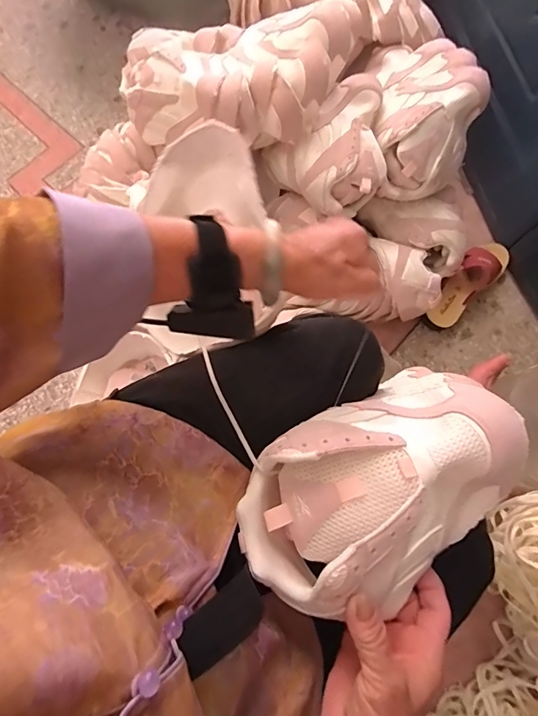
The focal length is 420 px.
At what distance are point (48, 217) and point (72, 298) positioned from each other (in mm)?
49

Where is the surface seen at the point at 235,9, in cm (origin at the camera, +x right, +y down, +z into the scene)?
(-6.7, -69.6, 81.4)

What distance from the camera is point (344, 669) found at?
0.994 ft

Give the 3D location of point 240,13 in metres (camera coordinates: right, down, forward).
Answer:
(-0.057, -0.693, 0.819)

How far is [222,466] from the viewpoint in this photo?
366 mm

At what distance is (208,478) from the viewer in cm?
35.5

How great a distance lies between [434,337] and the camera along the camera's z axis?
0.847m

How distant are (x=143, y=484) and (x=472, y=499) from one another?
258 millimetres

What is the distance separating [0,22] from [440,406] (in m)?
1.438

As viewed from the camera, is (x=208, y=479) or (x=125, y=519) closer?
(x=125, y=519)

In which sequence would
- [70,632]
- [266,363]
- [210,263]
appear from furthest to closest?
[266,363] > [210,263] > [70,632]

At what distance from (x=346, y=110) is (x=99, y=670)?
75.8 cm

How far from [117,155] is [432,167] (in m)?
0.582

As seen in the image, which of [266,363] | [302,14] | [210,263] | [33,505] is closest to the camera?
[33,505]

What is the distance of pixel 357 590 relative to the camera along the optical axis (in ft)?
0.931

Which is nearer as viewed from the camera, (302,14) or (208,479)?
(208,479)

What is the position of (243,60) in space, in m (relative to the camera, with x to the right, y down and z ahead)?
(-0.041, -0.482, 0.661)

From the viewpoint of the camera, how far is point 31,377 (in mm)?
273

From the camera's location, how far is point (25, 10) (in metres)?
1.055

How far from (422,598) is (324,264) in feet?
0.864

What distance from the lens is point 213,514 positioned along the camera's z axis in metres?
0.349

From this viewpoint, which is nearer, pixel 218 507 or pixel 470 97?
pixel 218 507

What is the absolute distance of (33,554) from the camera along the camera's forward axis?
0.204m
